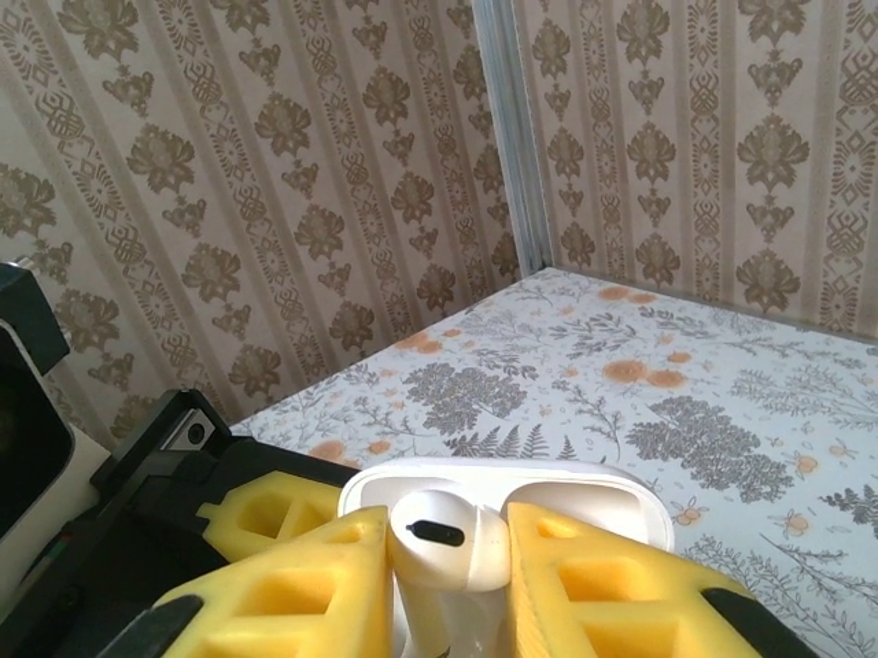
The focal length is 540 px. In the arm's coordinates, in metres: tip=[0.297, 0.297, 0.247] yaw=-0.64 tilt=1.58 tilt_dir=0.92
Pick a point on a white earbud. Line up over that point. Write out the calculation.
White earbud: pixel (442, 538)
Going straight down, the gripper lands at: (449, 532)
Error right in the image ≈ 0.001 m
Error up in the image ≈ -0.009 m
Image right, in the arm's axes = (cos(yaw), sin(yaw)) = (cos(-0.64), sin(-0.64)) = (0.802, -0.597)
Image up, in the arm's axes = (-sin(yaw), cos(yaw)) = (0.597, 0.802)
Move = error right × image right + error up × image up = 0.001 × (0.802, -0.597) + (-0.009) × (0.597, 0.802) = (-0.005, -0.008) m
Target = tip + move = (0.297, 0.297) + (-0.005, -0.008) = (0.292, 0.289) m
Distance to move = √((-0.005)² + (-0.008)²) = 0.009 m
Lined up to begin with (within 0.02 m)? 0.009 < 0.02, so yes
